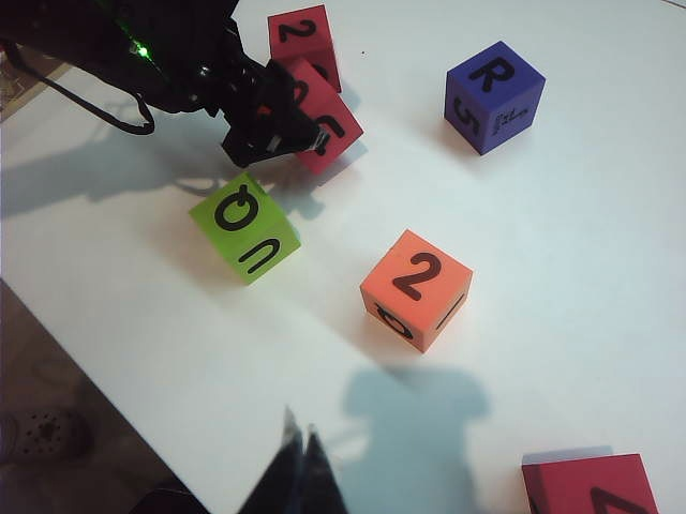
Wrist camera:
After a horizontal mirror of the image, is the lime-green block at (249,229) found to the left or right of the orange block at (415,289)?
right

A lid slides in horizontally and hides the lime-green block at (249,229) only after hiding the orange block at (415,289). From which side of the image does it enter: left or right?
right

